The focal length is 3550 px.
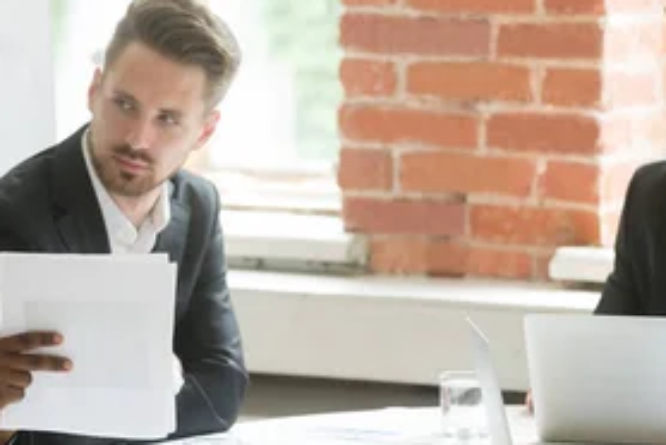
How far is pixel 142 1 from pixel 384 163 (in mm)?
1512

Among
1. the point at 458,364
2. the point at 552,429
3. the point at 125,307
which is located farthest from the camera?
the point at 458,364

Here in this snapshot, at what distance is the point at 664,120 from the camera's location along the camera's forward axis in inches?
290

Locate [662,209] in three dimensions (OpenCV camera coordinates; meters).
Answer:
(0.59, -0.02, 6.34)

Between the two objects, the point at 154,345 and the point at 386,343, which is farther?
the point at 386,343

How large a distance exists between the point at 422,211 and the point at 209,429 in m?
1.60

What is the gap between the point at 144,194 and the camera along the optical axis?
597cm

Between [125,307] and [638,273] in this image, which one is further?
[638,273]

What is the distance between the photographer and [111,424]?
467 centimetres

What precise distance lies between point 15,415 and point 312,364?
2.58m

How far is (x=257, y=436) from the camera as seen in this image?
566cm

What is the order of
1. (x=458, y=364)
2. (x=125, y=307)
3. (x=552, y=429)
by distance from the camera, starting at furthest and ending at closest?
(x=458, y=364) > (x=552, y=429) > (x=125, y=307)

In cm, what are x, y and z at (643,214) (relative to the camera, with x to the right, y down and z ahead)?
(56, -2, 638)

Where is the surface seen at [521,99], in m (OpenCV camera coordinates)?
(0.38, -0.25, 7.13)

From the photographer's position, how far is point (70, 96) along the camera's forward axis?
8004 mm

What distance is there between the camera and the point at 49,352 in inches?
183

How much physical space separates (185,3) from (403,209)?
59.3 inches

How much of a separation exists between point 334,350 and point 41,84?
2.62ft

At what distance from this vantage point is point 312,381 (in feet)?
24.2

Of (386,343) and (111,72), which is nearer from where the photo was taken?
(111,72)

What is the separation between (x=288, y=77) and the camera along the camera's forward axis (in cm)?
784

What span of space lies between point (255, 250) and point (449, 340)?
2.21ft

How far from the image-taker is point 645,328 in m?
5.26
